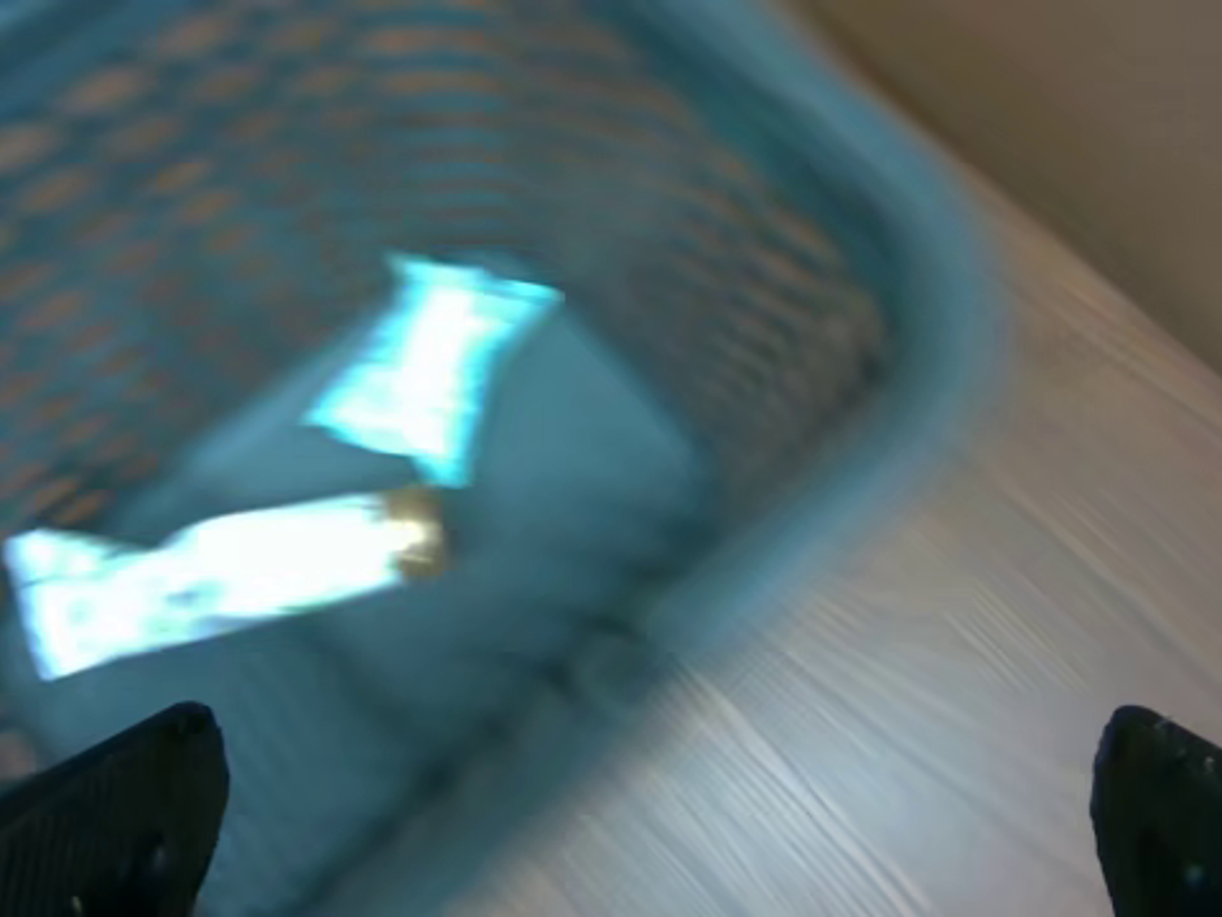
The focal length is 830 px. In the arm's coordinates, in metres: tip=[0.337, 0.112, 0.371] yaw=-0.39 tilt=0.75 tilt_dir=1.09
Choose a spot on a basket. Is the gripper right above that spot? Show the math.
Basket: pixel (141, 174)
Going straight down, the gripper lands at: (590, 715)
Gap right in the picture: about -0.177 m
Gap up in the picture: about 0.194 m
Picture right, in the arm's axes = (cos(yaw), sin(yaw)) = (cos(-0.39), sin(-0.39)) = (0.925, -0.380)
Picture up, in the arm's axes = (-sin(yaw), cos(yaw)) = (0.380, 0.925)
Move = gap right * picture right + gap up * picture up = -0.177 * (0.925, -0.380) + 0.194 * (0.380, 0.925) = (-0.090, 0.247) m
Target = tip + move = (0.337, 0.112) + (-0.090, 0.247) = (0.247, 0.359) m
Distance to move = sqrt((-0.090)^2 + 0.247^2) = 0.263 m
Lined up (within 0.02 m)? 0.263 >= 0.02, so no
